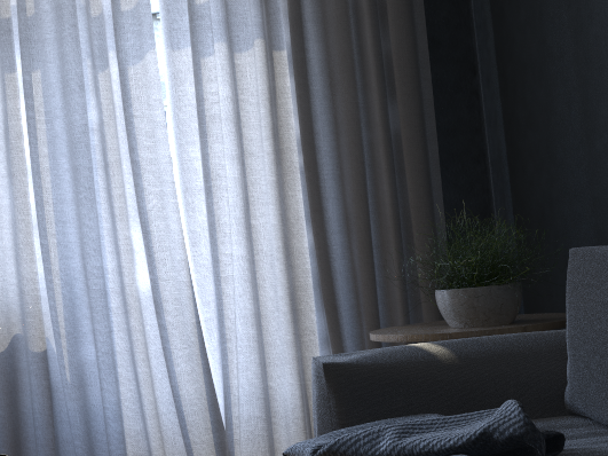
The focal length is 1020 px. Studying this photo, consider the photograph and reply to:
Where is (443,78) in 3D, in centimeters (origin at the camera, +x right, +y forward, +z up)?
(52, 384, 56)

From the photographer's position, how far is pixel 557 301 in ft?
10.9

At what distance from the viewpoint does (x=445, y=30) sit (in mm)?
3854

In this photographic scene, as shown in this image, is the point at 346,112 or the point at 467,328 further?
the point at 346,112

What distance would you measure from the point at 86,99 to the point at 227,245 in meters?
0.70

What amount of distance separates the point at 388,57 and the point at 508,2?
1.48 ft

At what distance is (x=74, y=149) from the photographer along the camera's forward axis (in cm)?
342

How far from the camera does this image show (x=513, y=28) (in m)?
3.47

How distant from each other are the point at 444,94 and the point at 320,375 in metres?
1.73

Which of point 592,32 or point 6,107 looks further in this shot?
point 6,107

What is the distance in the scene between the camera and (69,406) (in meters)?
3.36

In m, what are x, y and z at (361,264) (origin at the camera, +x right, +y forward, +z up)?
(0.20, 3.54, -0.13)

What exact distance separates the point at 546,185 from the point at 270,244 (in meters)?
0.94

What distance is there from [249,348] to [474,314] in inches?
40.2

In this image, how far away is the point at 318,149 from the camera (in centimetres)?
355

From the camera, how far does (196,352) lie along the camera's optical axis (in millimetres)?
3449

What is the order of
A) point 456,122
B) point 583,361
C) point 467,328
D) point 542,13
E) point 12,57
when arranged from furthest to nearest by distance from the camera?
point 456,122 → point 12,57 → point 542,13 → point 467,328 → point 583,361

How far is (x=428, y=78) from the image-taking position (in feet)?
12.1

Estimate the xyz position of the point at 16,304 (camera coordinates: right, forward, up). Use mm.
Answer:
(-981, 3418, -260)

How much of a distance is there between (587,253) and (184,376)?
1576 millimetres

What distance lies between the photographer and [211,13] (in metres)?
3.56

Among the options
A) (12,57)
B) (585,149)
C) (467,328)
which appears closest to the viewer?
(467,328)

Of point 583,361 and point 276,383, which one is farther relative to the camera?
point 276,383
